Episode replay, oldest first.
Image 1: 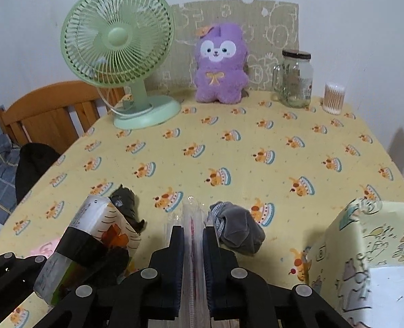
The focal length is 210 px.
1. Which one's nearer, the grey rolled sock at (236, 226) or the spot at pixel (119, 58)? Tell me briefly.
the grey rolled sock at (236, 226)
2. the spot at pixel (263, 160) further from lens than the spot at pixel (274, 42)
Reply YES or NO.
NO.
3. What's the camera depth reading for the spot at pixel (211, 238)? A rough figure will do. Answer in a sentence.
I'd say 104 mm.
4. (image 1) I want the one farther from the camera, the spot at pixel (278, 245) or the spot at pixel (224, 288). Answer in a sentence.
The spot at pixel (278, 245) is farther.
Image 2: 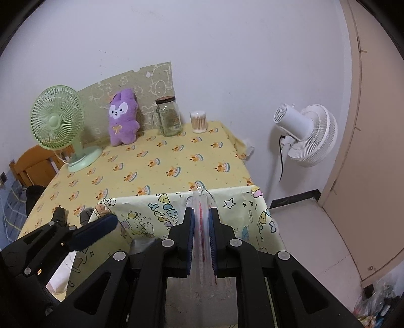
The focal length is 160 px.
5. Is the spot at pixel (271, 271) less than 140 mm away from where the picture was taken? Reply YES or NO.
YES.
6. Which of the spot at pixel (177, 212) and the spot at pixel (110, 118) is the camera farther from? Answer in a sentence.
I'd go with the spot at pixel (110, 118).
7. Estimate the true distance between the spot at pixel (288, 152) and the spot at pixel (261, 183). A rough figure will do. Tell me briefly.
About 338 mm.
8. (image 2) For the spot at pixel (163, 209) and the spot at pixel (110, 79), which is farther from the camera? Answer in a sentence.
That would be the spot at pixel (110, 79).
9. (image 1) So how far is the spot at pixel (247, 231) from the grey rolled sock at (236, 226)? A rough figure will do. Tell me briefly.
10 mm or so.
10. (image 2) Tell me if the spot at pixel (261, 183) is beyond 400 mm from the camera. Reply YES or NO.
YES.
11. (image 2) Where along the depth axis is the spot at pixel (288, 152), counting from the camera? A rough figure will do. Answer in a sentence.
The depth is 597 mm.
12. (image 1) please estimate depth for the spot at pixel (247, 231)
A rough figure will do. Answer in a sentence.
It's roughly 168 mm from the lens.
